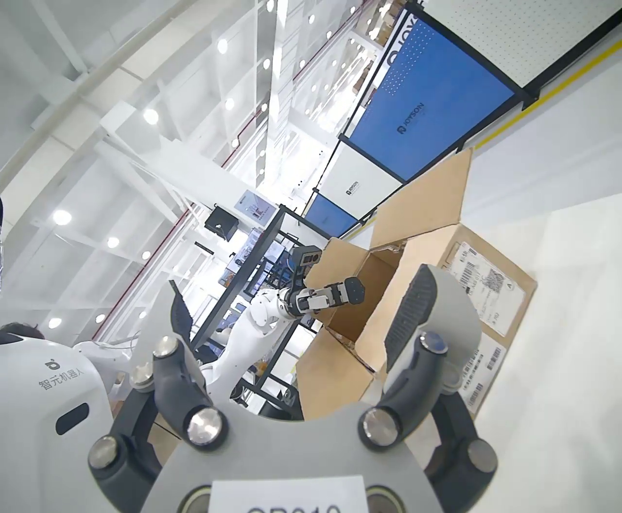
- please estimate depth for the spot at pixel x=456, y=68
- 175 centimetres
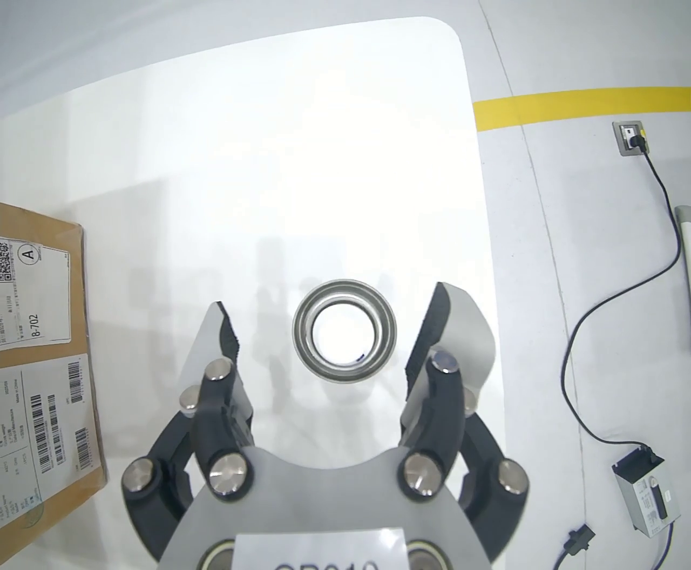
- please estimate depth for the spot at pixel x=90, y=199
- 22 centimetres
